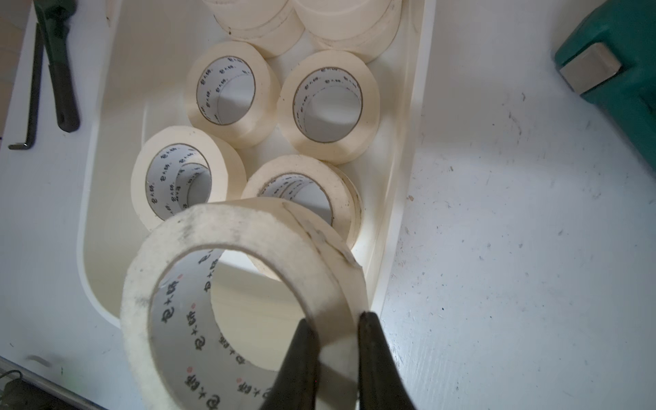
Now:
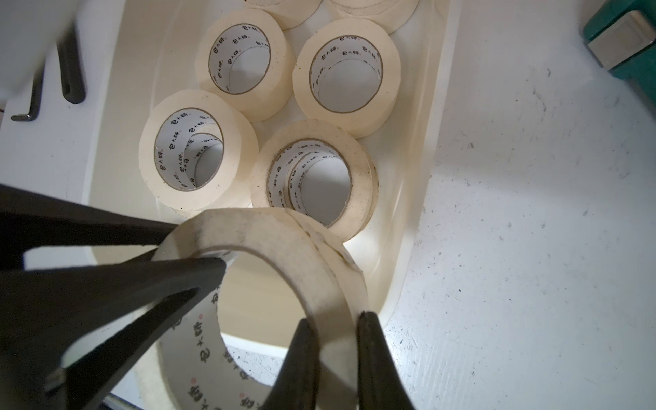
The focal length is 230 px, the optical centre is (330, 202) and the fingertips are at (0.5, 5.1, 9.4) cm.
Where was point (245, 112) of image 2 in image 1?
[232, 143]
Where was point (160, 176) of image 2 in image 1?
[152, 209]
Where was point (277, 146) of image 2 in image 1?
[261, 180]
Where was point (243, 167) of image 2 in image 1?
[230, 199]
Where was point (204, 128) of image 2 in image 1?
[193, 160]
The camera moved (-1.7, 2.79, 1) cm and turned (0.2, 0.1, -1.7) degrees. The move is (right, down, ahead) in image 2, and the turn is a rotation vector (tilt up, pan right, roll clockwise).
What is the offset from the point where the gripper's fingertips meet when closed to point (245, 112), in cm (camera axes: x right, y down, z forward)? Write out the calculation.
Match in image 1: (232, 143)
Lens distortion: small, but non-square pixels can throw off triangulation
Estimated depth ≈ 27.4 cm
Right of the camera ≈ -10.1 cm
Down from the camera ≈ -9.9 cm
From the fingertips = (right, down, depth) - fingertips = (-10.1, -9.9, 27.4) - (0.5, 5.1, 9.4) = (-10.6, -15.0, 18.0) cm
Between the fingers? no
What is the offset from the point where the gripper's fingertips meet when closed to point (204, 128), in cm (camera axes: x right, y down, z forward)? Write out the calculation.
Match in image 1: (193, 160)
Lens distortion: small, but non-square pixels can throw off triangulation
Estimated depth ≈ 26.8 cm
Right of the camera ≈ -14.7 cm
Down from the camera ≈ -8.0 cm
From the fingertips = (right, down, depth) - fingertips = (-14.7, -8.0, 26.8) - (0.5, 5.1, 9.4) = (-15.2, -13.1, 17.4) cm
Between the fingers? no
